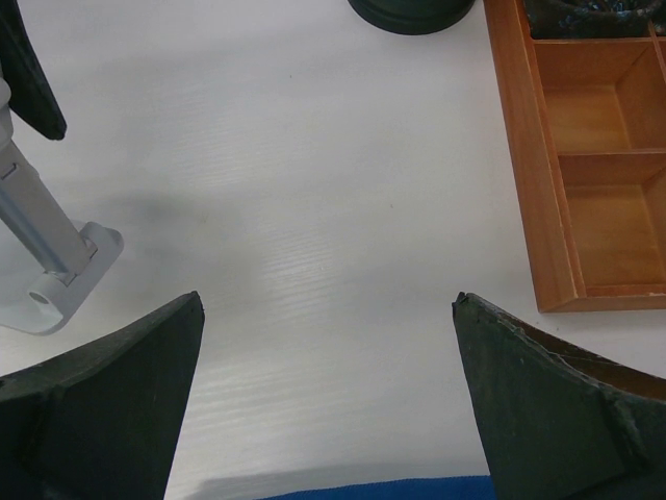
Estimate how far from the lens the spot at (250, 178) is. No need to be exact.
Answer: 32cm
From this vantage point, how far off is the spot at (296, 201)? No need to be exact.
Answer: 32cm
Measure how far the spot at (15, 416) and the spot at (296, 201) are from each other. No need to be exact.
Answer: 26cm
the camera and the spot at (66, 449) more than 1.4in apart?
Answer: yes
